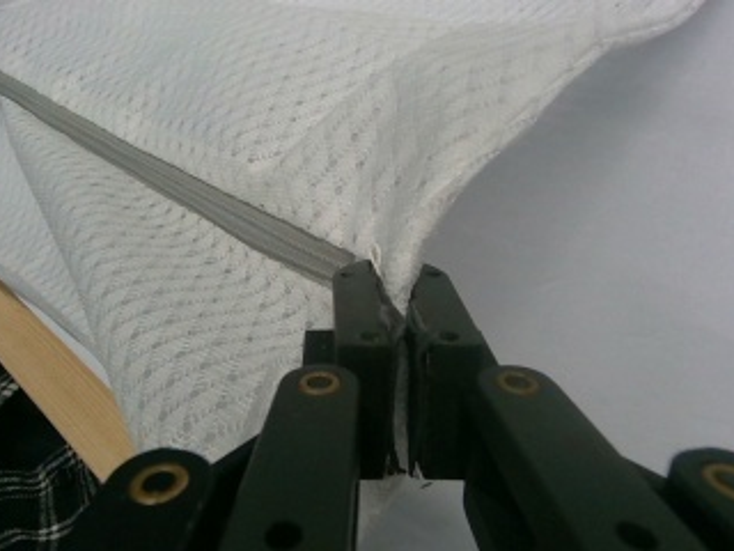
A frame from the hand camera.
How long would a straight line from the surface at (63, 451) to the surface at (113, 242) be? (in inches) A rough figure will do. about 6 inches
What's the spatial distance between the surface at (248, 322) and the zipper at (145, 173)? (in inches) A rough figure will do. about 3 inches
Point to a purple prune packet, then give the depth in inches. no purple prune packet in this image
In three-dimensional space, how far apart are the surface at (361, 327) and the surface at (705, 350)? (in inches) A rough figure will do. about 4 inches
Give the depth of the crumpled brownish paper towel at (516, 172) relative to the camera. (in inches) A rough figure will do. not found
